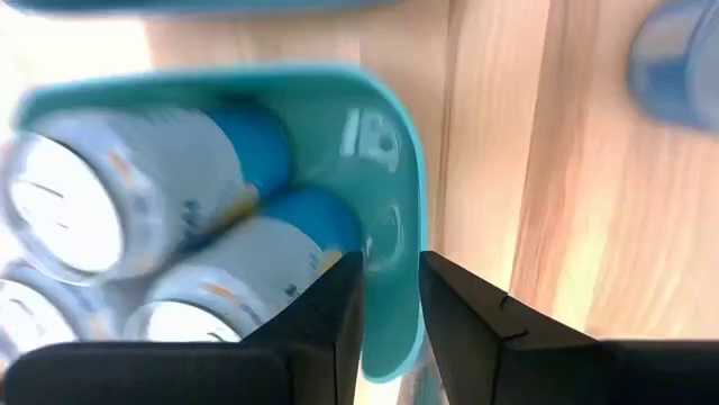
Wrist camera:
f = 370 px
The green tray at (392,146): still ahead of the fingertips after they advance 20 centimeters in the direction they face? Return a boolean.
False
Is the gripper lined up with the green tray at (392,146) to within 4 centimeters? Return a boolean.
True
